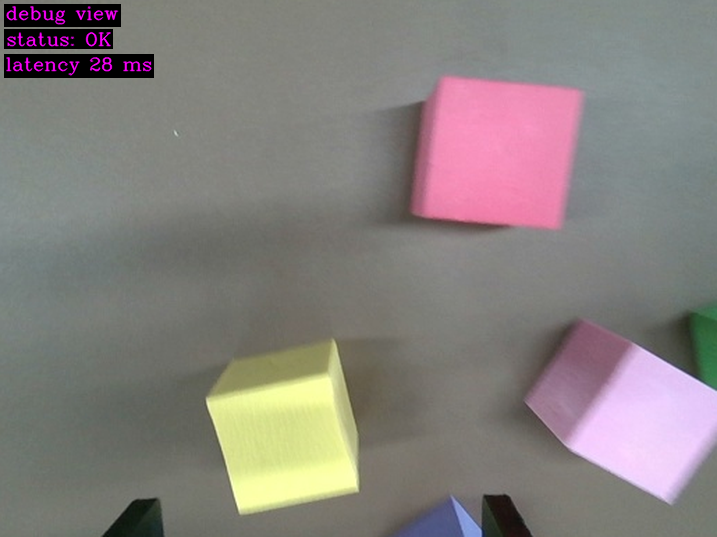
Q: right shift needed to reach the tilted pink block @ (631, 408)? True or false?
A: True
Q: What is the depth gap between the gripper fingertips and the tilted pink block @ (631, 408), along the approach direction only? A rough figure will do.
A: 94 mm
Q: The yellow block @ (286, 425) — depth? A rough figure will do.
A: 247 mm
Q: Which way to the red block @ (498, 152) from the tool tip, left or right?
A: Right
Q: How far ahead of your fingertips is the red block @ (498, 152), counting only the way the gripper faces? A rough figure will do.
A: 81 mm
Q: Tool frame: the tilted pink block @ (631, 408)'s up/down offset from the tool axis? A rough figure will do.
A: 1 mm up
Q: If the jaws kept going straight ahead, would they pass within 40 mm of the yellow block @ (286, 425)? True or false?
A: True
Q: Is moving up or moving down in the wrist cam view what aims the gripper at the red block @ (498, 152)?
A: Up
